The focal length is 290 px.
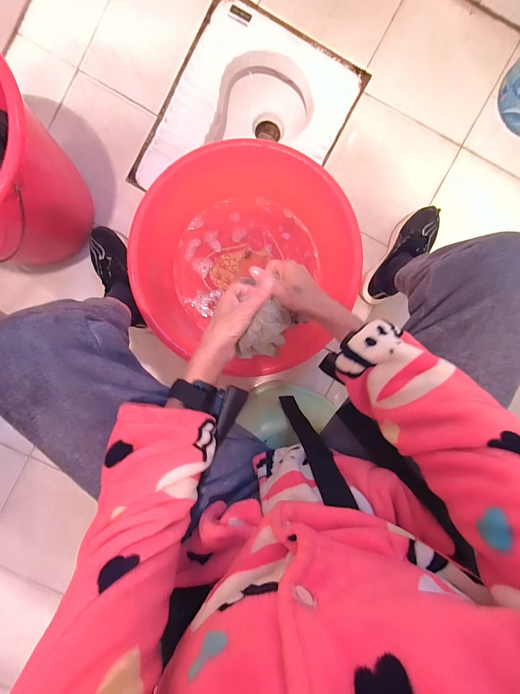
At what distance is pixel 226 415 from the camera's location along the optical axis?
37.6cm

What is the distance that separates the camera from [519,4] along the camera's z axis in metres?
0.703

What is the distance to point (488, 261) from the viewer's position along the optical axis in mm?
306

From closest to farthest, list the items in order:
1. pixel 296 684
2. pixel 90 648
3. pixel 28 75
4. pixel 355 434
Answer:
pixel 296 684
pixel 90 648
pixel 355 434
pixel 28 75

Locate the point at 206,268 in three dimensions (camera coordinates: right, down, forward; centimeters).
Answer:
(-13.6, -20.0, 74.5)

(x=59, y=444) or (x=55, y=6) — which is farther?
(x=55, y=6)

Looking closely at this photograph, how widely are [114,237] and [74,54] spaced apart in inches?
18.60

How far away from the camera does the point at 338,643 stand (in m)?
0.159

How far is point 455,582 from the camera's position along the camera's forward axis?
0.245 metres

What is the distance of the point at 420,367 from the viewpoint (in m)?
0.315

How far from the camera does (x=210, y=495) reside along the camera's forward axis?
37.9 centimetres

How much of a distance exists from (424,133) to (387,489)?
892mm

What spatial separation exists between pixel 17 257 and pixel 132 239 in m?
0.222

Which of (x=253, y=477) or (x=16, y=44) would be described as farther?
(x=16, y=44)

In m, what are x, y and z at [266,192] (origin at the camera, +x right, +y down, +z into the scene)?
(0.016, -0.373, 0.708)

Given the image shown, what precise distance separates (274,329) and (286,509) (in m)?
0.236

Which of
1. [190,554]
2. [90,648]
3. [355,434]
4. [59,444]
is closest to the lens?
[90,648]

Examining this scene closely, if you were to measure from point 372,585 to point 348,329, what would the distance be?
0.250 m

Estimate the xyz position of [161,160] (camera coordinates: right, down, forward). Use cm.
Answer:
(-25.3, -47.8, 75.2)

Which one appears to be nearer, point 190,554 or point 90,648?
point 90,648

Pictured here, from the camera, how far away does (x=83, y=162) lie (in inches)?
27.72

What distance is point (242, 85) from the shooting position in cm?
82.9

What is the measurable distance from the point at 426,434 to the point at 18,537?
1.075m
